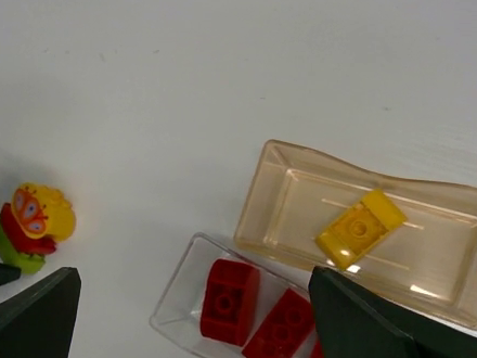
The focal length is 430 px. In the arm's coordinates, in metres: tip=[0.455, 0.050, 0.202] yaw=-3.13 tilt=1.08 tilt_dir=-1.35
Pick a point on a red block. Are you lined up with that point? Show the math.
Red block: pixel (286, 327)
Where the gripper would land, going straight down: (287, 287)
Gap right in the image ≈ -0.002 m
Gap up in the image ≈ -0.029 m
Image right, in the arm's axes = (cos(yaw), sin(yaw)) = (cos(-3.13), sin(-3.13)) = (-1.000, -0.012)
Image up, in the arm's axes = (-sin(yaw), cos(yaw)) = (0.012, -1.000)
Move = gap right × image right + gap up × image up = -0.002 × (-1.000, -0.012) + (-0.029) × (0.012, -1.000) = (0.002, 0.029) m
New position = tip + move = (0.455, 0.050) + (0.002, 0.029) = (0.457, 0.079) m
Length of the move = √(0.002² + 0.029²) = 0.029 m
Lined up (within 0.02 m)? 0.029 ≥ 0.02, so no
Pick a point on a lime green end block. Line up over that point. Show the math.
Lime green end block: pixel (28, 264)
Where the gripper would land, going straight down: (287, 287)
Gap right in the image ≈ -0.256 m
Gap up in the image ≈ 0.027 m
Image right, in the arm's axes = (cos(yaw), sin(yaw)) = (cos(-3.13), sin(-3.13)) = (-1.000, -0.012)
Image up, in the arm's axes = (-sin(yaw), cos(yaw)) = (0.012, -1.000)
Move = gap right × image right + gap up × image up = -0.256 × (-1.000, -0.012) + 0.027 × (0.012, -1.000) = (0.256, -0.024) m
New position = tip + move = (0.455, 0.050) + (0.256, -0.024) = (0.711, 0.026) m
Length of the move = √(0.256² + (-0.024)²) = 0.257 m
Already lined up (within 0.02 m)? 0.257 ≥ 0.02, so no
